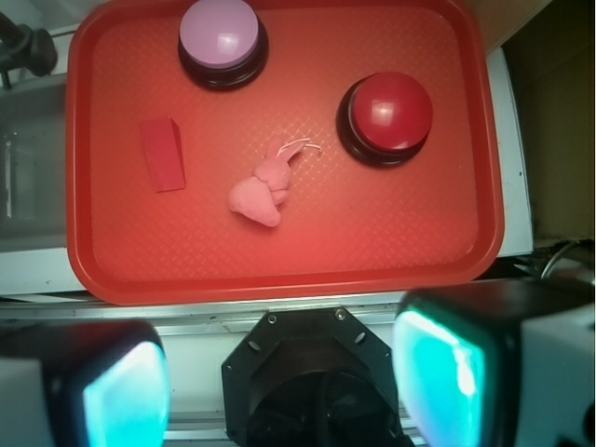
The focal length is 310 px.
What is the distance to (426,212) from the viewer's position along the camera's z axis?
298mm

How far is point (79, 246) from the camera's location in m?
0.279

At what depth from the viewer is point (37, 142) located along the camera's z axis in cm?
30.2

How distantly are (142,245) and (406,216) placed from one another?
0.256 metres

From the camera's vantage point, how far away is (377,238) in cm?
29.6

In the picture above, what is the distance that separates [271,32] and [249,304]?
27.2 cm

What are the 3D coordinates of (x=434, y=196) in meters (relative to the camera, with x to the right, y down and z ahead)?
(0.149, -0.032, 0.299)

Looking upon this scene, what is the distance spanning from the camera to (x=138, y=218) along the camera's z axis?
29.1 cm

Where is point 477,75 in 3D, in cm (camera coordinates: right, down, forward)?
(19.4, -15.2, 29.1)

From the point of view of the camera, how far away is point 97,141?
29.4 centimetres

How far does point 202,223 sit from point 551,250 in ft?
1.194

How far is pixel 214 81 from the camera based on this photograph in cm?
28.9

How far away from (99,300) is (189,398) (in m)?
0.130

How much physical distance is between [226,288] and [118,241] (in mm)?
115

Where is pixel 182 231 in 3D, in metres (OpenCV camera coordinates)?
(-0.096, 0.003, 0.292)

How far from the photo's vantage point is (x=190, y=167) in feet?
0.966

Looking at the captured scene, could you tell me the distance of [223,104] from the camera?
0.977 feet

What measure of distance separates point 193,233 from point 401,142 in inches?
8.03
